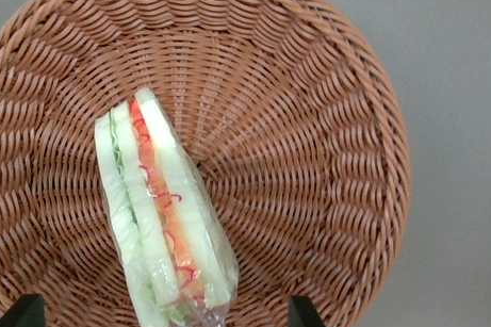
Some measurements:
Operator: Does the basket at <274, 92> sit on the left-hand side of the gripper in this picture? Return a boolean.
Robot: false
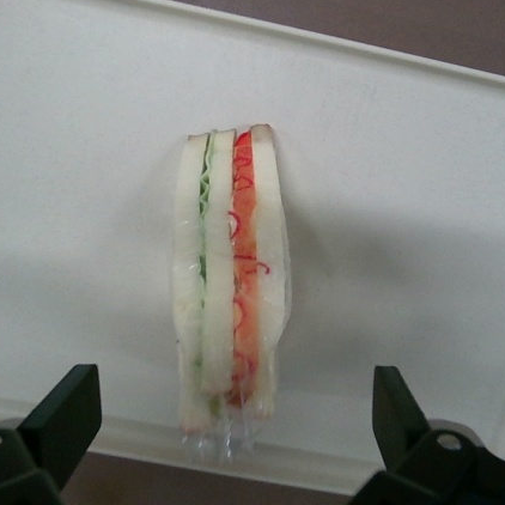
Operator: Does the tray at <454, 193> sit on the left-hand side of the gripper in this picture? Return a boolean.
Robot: false
